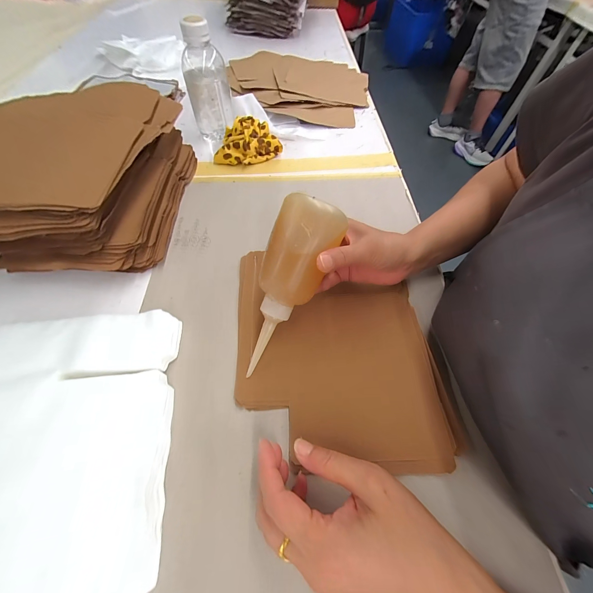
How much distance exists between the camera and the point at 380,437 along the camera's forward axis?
238mm

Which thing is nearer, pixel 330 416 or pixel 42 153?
pixel 330 416

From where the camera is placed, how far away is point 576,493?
0.456 feet

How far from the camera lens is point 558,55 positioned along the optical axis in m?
1.422

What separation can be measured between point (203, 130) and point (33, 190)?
0.299 meters

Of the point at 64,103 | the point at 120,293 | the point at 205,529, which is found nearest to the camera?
the point at 205,529

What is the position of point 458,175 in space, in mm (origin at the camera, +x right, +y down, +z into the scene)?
(1105, -825, 1805)

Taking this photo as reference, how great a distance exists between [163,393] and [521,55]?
2.317 meters

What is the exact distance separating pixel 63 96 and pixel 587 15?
7.295 ft

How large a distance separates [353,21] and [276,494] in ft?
8.705

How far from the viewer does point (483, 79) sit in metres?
1.625

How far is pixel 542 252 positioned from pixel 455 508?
0.204m

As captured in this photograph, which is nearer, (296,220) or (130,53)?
(296,220)

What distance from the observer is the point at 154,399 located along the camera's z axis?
24.3 centimetres

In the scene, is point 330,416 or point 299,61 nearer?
point 330,416

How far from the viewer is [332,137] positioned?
0.512 meters

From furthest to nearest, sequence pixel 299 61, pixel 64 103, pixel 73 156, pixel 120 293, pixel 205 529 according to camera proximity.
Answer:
pixel 299 61 > pixel 73 156 > pixel 64 103 > pixel 120 293 > pixel 205 529

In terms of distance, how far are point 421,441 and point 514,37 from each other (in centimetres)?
221.9

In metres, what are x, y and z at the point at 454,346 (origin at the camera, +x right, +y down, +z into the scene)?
(0.151, 0.048, 0.253)

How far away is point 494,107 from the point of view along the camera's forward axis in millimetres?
1723

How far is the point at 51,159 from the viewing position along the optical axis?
42.9 cm

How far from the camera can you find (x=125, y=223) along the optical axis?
0.336 m

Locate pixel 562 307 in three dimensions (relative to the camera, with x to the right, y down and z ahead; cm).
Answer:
(15.2, 0.6, 15.2)
